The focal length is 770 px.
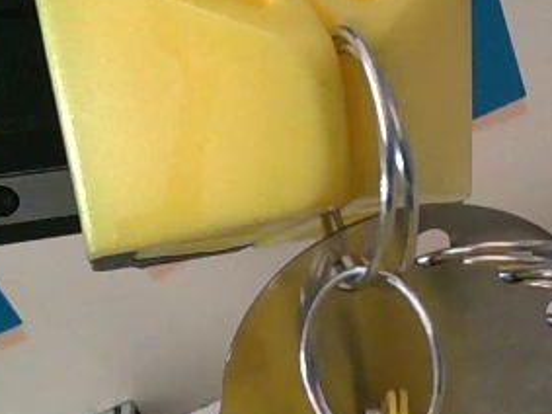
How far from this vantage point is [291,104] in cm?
6.8

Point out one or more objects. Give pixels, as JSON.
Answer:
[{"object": "keyring", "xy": [435, 372]}, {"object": "smaller ring", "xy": [373, 364]}, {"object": "steel ring", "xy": [383, 141]}]

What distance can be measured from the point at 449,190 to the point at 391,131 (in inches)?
0.78

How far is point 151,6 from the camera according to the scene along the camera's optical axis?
7.4 centimetres

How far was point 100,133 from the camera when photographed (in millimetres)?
82

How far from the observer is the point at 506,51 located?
731 mm

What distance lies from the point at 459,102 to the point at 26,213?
0.094 m

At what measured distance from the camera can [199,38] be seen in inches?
2.83

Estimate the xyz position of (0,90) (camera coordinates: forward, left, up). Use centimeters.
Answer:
(13.7, 4.5, 1.9)

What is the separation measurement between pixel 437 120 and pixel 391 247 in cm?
1.6

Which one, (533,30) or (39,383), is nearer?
(533,30)

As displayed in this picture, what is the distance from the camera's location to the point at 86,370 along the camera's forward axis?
0.777 m

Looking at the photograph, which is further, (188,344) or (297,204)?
(188,344)

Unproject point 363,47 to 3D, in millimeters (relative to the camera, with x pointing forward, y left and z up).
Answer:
(67, -8, 14)

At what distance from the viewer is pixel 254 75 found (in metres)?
0.070

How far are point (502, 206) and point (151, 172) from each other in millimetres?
745

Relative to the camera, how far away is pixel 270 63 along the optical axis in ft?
0.225
